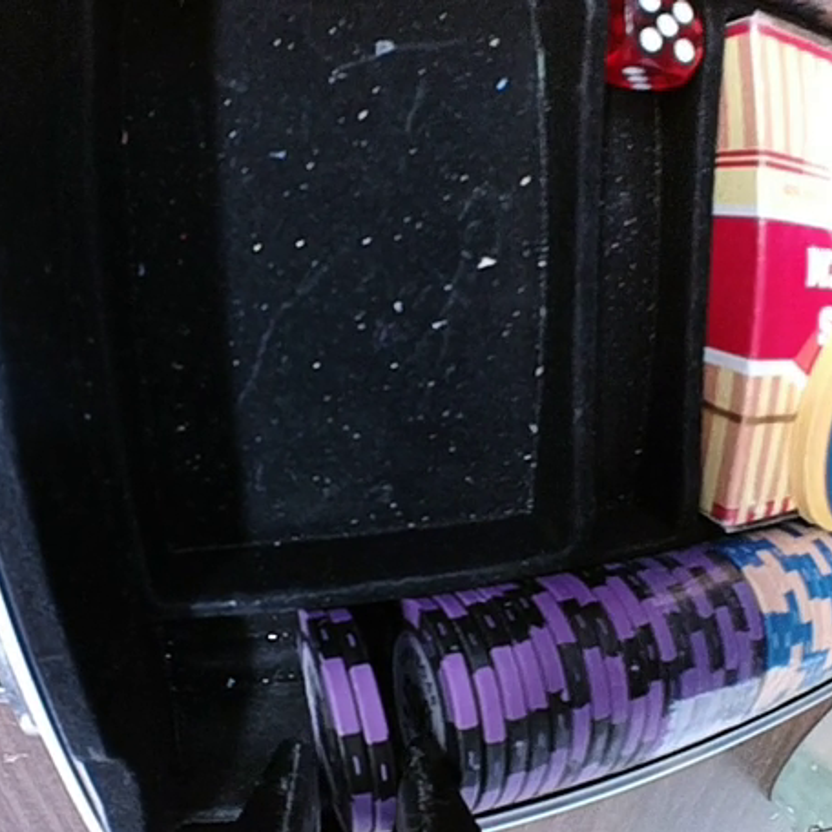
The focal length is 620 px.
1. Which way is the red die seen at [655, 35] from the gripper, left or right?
right
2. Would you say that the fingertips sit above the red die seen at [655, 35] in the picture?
no
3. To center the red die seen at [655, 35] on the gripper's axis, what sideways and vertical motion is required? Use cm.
right 4.5 centimetres, up 11.3 centimetres
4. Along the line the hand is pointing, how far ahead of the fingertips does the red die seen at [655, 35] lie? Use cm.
2.8 centimetres
